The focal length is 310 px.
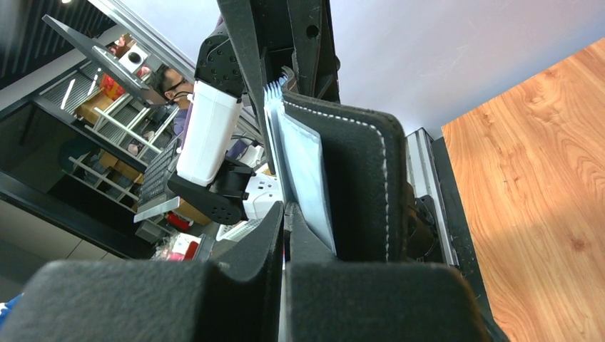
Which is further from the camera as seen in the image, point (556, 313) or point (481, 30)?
point (481, 30)

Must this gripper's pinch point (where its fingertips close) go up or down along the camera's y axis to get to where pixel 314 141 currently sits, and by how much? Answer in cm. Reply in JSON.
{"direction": "up", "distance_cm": 2.8}

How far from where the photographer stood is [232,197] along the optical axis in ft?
1.536

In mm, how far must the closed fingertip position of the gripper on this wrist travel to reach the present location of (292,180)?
27

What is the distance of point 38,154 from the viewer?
387.1cm

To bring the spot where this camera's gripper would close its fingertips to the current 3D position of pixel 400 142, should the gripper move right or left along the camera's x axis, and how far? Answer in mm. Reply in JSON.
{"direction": "right", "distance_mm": 30}

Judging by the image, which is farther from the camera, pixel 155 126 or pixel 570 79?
pixel 155 126

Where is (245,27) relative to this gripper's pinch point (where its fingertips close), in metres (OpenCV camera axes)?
(-0.028, -0.108, 0.041)

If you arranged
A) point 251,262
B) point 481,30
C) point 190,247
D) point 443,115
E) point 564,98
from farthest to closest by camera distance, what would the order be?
point 190,247 > point 443,115 > point 481,30 > point 564,98 > point 251,262

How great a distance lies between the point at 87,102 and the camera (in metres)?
3.865

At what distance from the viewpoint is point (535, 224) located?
0.410 metres

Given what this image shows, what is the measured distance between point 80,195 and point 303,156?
478.4cm

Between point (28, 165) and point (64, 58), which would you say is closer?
point (28, 165)

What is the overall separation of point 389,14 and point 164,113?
14.044 feet

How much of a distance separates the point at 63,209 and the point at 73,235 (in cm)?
34.4

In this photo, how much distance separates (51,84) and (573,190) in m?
4.995

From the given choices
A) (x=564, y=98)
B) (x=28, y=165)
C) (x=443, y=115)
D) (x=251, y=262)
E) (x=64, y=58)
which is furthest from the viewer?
(x=64, y=58)

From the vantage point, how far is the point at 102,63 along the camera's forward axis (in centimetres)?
56.9

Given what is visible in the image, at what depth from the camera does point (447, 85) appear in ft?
2.099

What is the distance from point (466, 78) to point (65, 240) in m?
4.451

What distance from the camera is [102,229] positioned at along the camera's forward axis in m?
3.857

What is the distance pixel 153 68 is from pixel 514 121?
740 millimetres

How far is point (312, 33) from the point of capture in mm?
191

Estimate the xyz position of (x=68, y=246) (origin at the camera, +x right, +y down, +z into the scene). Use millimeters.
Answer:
(-2779, 925, 3648)

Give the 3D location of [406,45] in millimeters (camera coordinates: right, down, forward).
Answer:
(210, -243, 602)

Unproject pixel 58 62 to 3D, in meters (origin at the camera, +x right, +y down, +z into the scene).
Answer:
(-3.150, -1.395, 3.963)

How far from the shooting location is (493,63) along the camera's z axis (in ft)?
1.944
